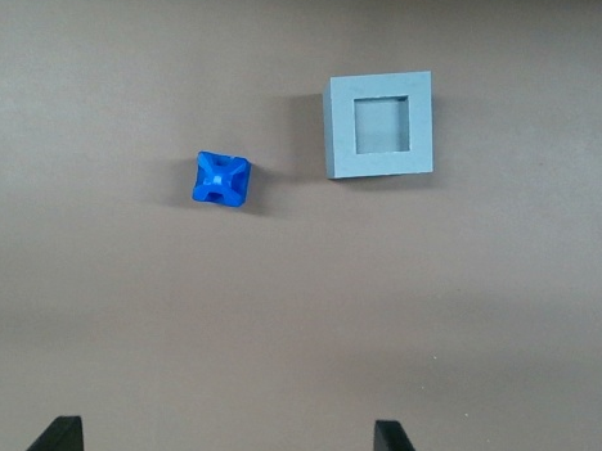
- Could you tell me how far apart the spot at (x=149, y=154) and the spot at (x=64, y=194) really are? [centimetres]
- 10.3 cm
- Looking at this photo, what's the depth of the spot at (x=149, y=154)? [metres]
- 0.526 m
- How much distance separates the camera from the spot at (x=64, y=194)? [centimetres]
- 52.3 cm
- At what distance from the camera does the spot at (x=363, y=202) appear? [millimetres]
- 544 mm
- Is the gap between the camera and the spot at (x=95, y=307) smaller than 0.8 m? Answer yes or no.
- yes
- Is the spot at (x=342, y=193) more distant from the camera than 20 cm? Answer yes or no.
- yes
